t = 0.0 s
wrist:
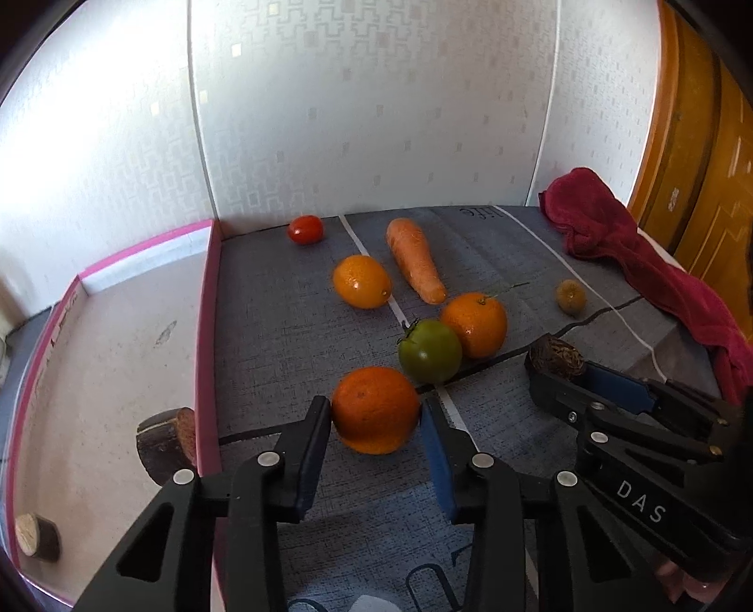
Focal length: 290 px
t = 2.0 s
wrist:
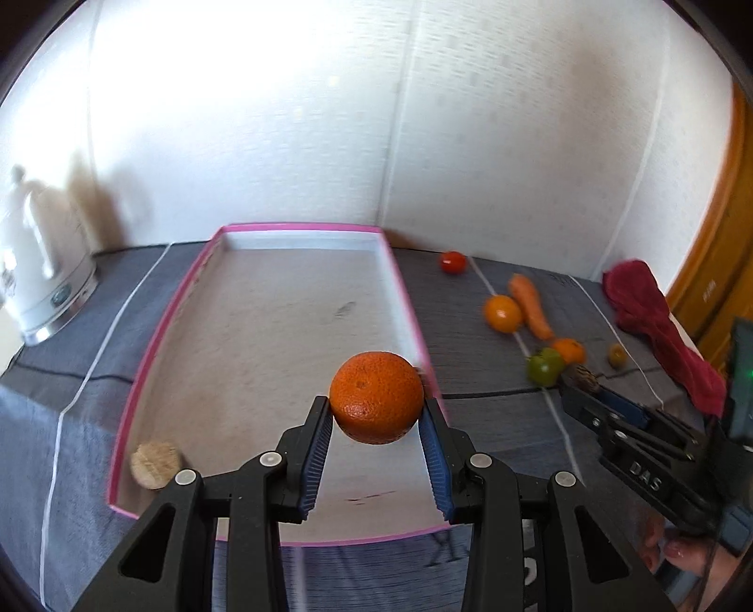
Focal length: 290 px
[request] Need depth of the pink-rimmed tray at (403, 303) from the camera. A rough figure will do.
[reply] ~226 millimeters
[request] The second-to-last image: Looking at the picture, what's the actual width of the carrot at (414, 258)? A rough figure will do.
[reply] ~25 millimeters
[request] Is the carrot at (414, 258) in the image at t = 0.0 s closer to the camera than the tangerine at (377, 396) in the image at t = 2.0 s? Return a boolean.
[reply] false
